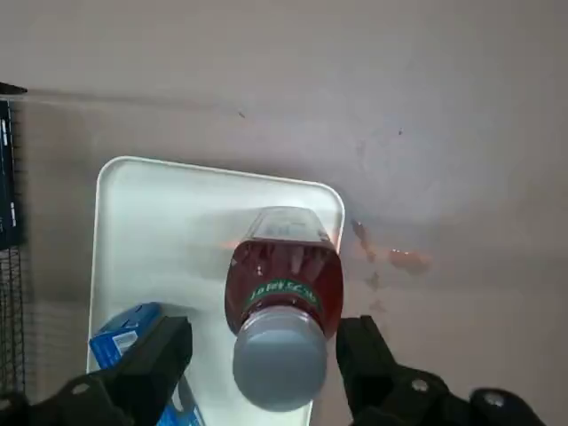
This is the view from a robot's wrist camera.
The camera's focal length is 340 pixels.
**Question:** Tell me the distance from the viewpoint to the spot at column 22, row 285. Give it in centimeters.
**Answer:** The depth is 39.2 cm.

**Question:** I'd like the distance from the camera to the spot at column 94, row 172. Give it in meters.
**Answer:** Estimated at 0.373 m.

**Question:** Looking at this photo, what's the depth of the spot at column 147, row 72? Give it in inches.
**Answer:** Estimated at 14.1 in.

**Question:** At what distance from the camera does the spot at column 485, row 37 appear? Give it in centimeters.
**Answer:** The depth is 35.1 cm.

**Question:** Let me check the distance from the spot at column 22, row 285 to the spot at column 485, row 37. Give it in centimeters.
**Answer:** Looks like 57.5 cm.

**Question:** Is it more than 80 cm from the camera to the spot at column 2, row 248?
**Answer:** No

